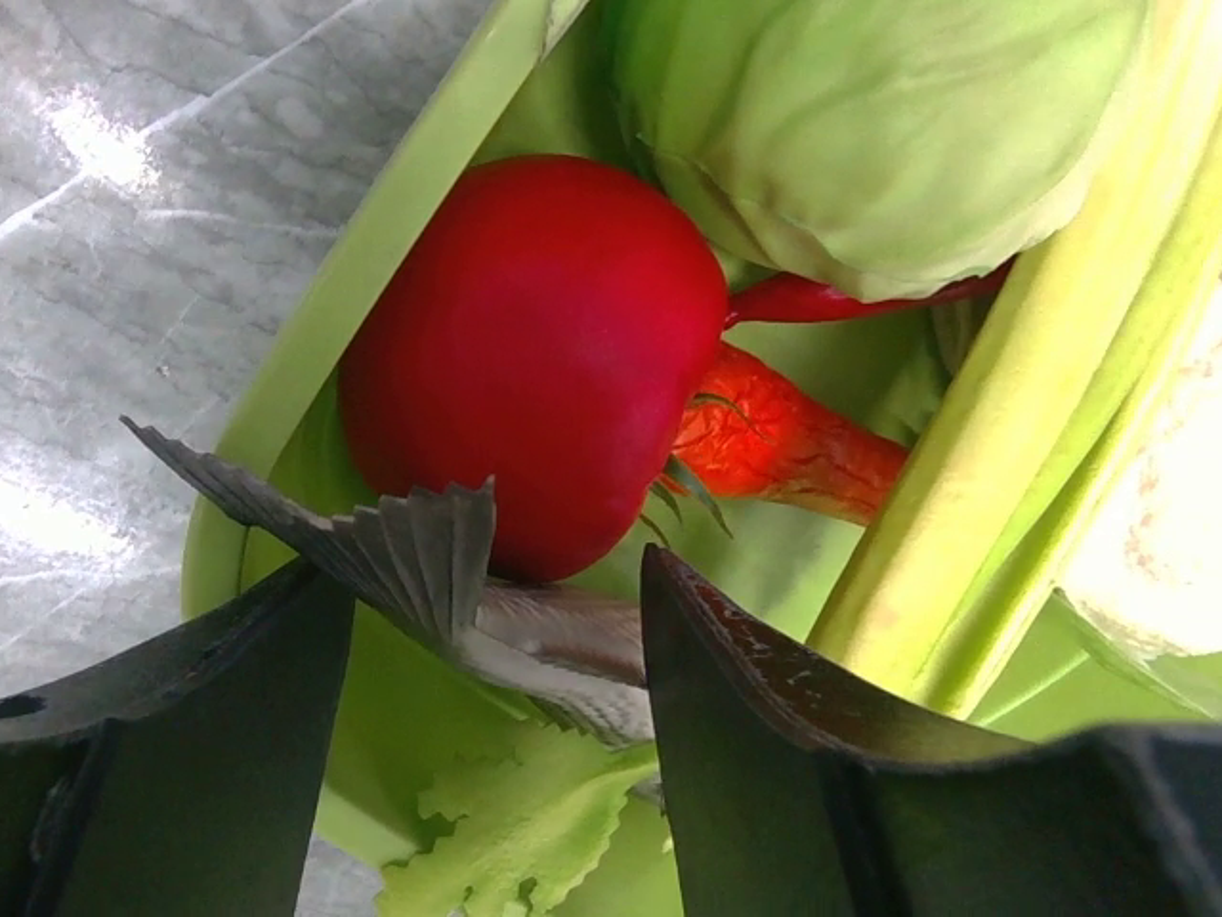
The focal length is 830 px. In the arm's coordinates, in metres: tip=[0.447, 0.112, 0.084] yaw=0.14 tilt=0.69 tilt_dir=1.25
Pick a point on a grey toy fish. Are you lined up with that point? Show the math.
Grey toy fish: at (545, 639)
Where the gripper would land if lowered vertically: (482, 545)
Error right in the picture ≈ 0.008 m
Error up in the picture ≈ -0.015 m
Picture right, in the arm's axes = (cos(yaw), sin(yaw)) = (cos(0.14), sin(0.14)) = (0.990, 0.140)
Picture up, in the arm's axes = (-sin(yaw), cos(yaw)) = (-0.140, 0.990)
Move = error right * picture right + error up * picture up = 0.008 * (0.990, 0.140) + (-0.015) * (-0.140, 0.990) = (0.010, -0.014) m
Goal = tip + move = (0.447, 0.112) + (0.010, -0.014) = (0.457, 0.098) m
Distance to move = sqrt(0.010^2 + (-0.014)^2) = 0.017 m
Lined up (within 0.02 m)? 0.017 < 0.02, so yes
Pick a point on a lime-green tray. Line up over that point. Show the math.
Lime-green tray: at (886, 383)
Where the gripper would land if lowered vertically: (482, 545)
Error right in the picture ≈ 0.139 m
Error up in the picture ≈ 0.015 m
Picture right, in the arm's axes = (cos(yaw), sin(yaw)) = (cos(0.14), sin(0.14)) = (0.990, 0.140)
Picture up, in the arm's axes = (-sin(yaw), cos(yaw)) = (-0.140, 0.990)
Move = error right * picture right + error up * picture up = 0.139 * (0.990, 0.140) + 0.015 * (-0.140, 0.990) = (0.136, 0.034) m
Goal = tip + move = (0.447, 0.112) + (0.136, 0.034) = (0.583, 0.146) m
Distance to move = sqrt(0.136^2 + 0.034^2) = 0.140 m
Lined up before the move (within 0.02 m)? 0.140 >= 0.02, so no
